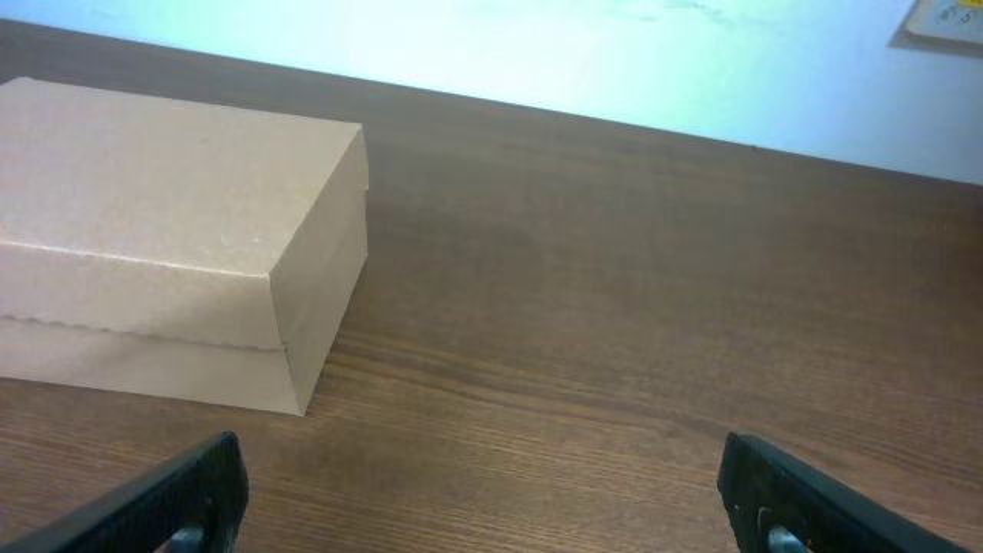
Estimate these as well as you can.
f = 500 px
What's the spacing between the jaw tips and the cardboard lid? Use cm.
roughly 20.7 cm
